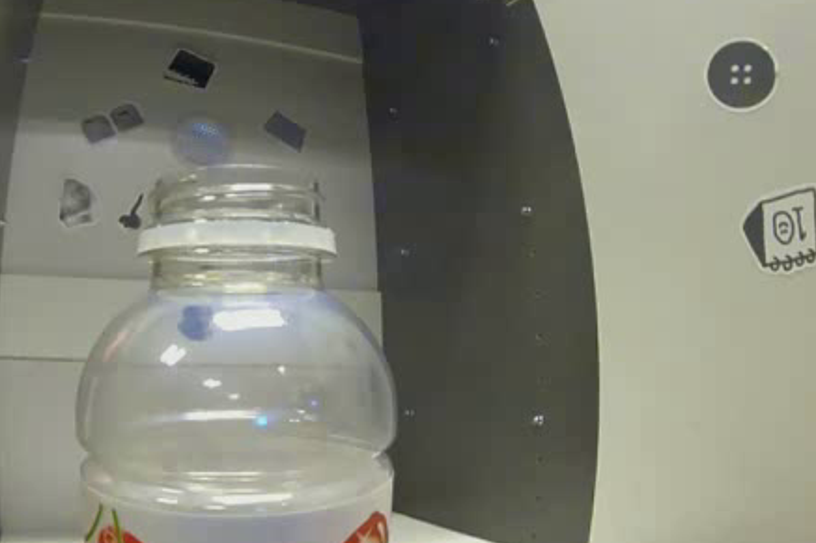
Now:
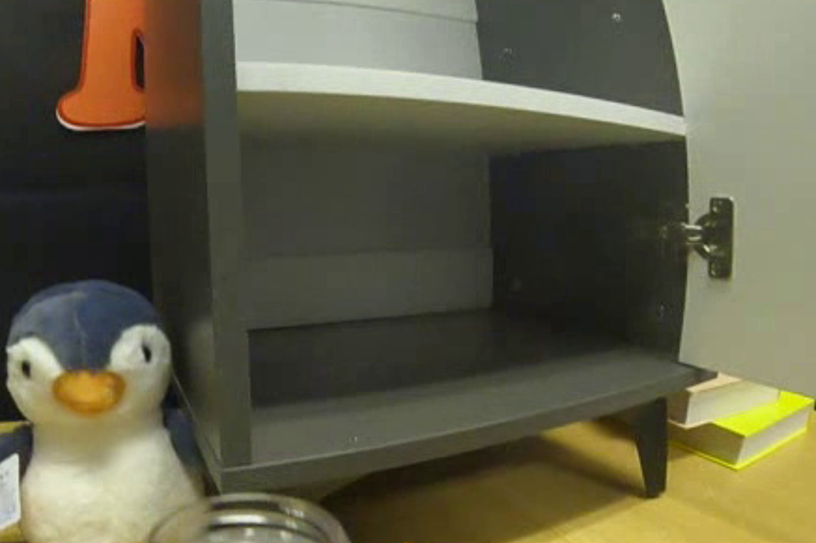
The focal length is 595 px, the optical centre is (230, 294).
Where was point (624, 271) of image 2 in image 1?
out of view
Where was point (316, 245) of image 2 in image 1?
out of view
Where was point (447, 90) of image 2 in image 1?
out of view
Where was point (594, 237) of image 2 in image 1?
out of view
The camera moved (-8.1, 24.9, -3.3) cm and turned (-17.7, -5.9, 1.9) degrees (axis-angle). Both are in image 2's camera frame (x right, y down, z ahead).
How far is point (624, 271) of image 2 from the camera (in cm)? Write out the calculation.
Match in image 1: out of view, so can't triangulate
Depth ≈ 42.1 cm
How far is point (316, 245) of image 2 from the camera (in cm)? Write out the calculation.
Match in image 1: out of view, so can't triangulate
Depth ≈ 55.6 cm
